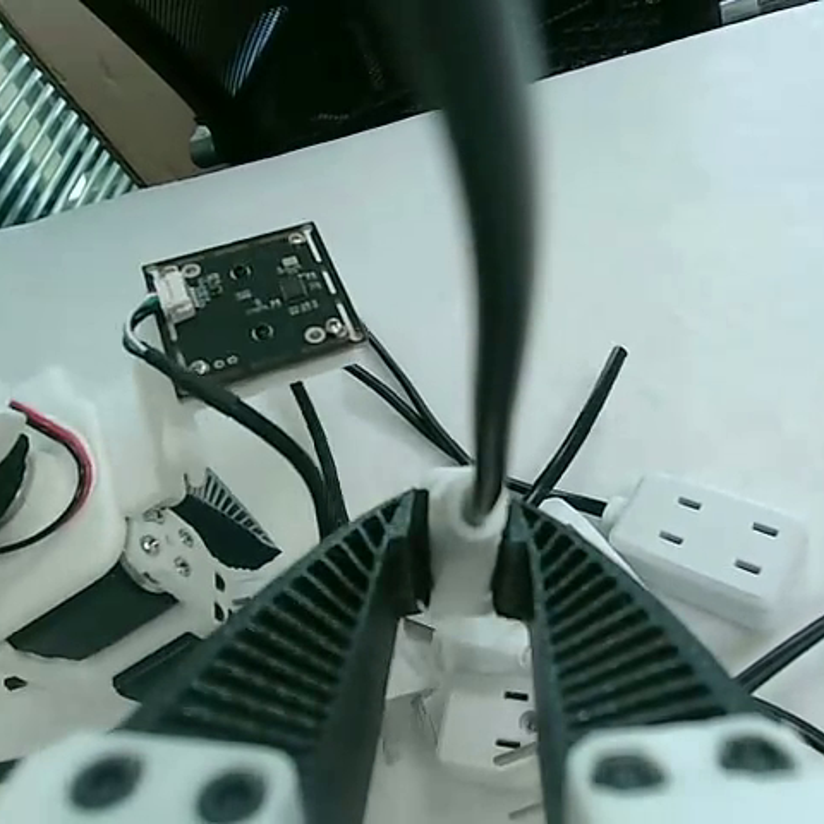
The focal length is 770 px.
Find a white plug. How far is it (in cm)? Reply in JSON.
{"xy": [466, 569], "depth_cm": 12.8}
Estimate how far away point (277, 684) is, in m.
0.087
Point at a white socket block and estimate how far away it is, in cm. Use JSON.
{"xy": [711, 541], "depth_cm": 21.1}
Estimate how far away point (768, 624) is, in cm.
20.6
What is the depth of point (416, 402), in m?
0.290
